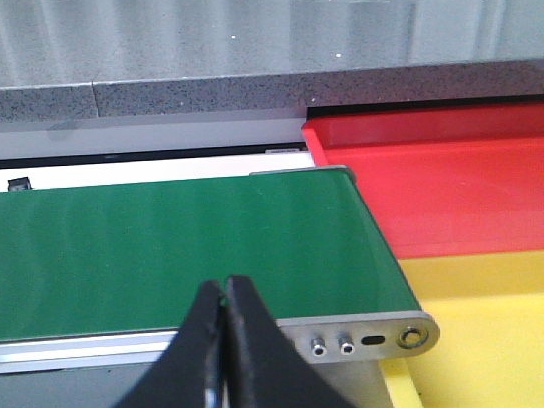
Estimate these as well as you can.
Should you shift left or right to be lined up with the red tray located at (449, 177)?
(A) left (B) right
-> B
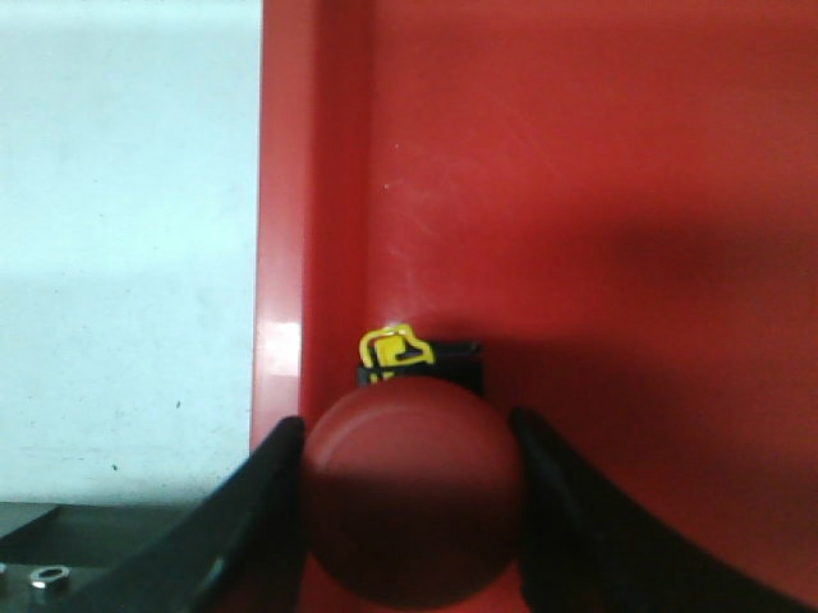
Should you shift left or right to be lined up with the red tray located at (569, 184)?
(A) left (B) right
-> B
